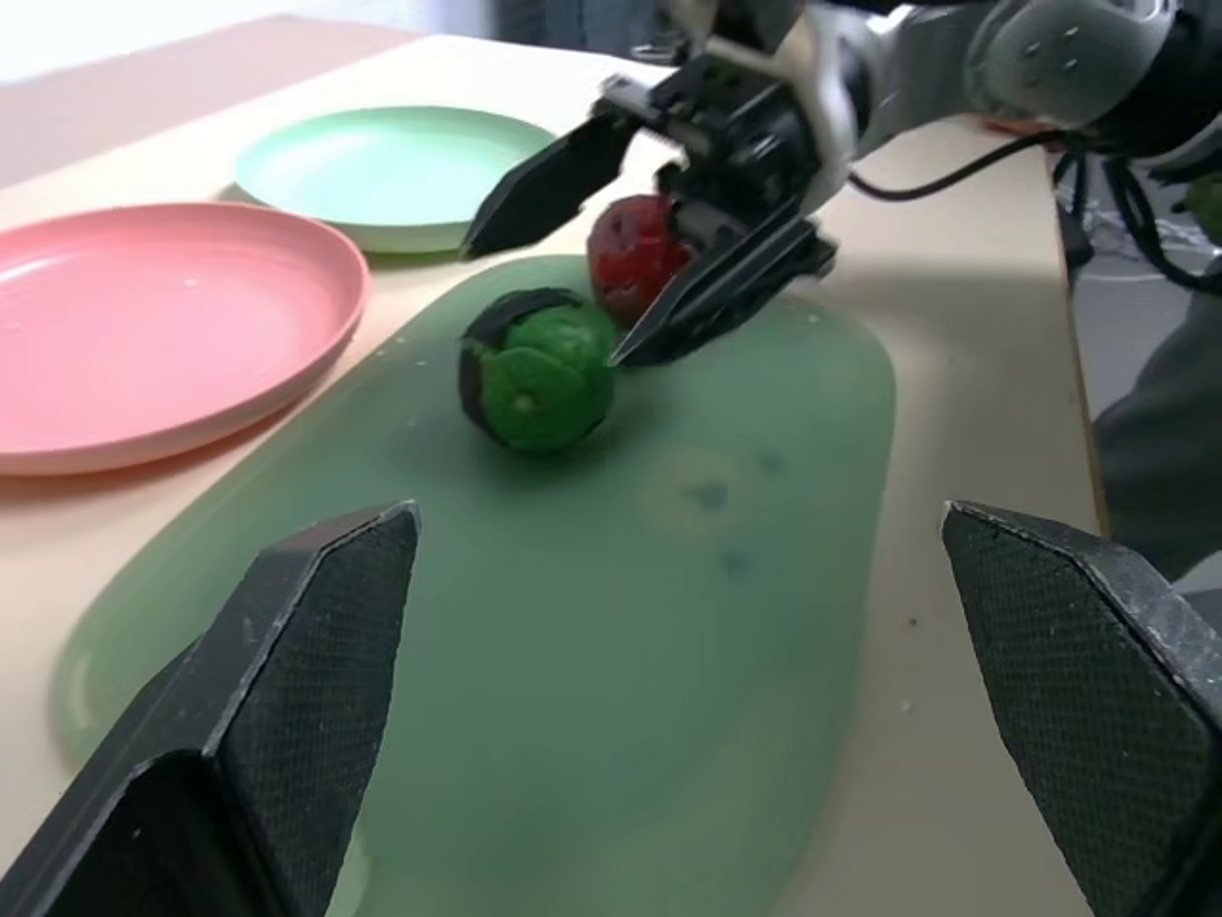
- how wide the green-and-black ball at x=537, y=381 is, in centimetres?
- Best guess: 4.9 centimetres.
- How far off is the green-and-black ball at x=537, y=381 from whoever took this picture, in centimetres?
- 23.6 centimetres, roughly.
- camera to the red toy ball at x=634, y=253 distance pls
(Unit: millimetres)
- Roughly 299 millimetres from the viewpoint.
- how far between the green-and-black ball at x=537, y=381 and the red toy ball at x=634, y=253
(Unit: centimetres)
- ~9.1 centimetres
